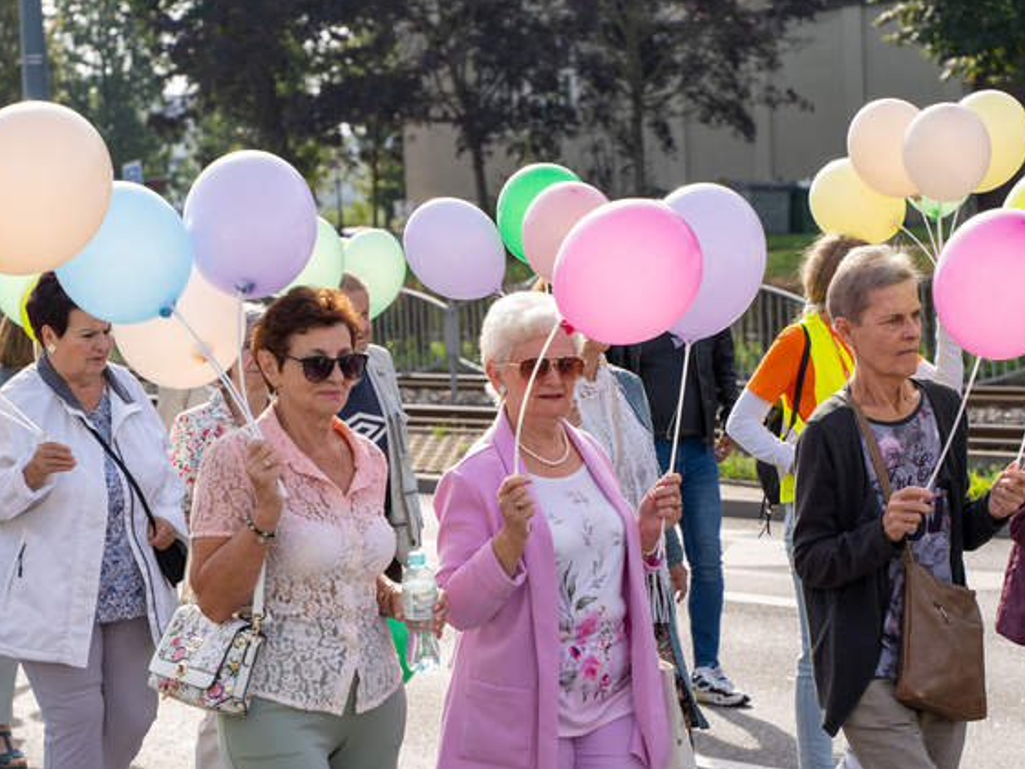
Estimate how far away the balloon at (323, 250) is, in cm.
585.2
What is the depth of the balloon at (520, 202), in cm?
590.6
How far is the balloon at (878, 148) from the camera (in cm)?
625.8
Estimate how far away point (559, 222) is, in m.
5.125
